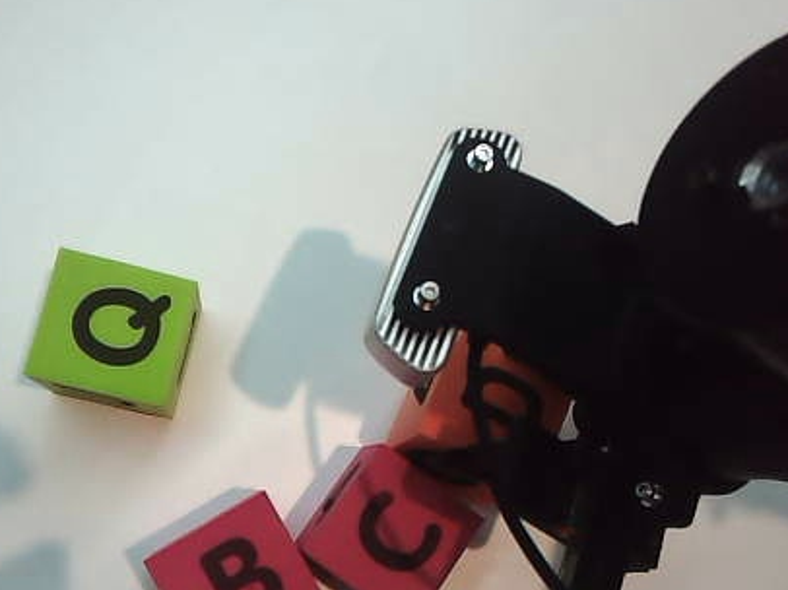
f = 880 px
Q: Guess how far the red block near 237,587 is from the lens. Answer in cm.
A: 32.0 centimeters
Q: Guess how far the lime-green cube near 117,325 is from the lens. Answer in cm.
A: 32.6 centimeters
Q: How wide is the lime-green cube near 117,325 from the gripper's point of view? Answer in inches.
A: 2.1 inches
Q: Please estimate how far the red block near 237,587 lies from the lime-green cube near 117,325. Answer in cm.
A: 10.6 centimeters
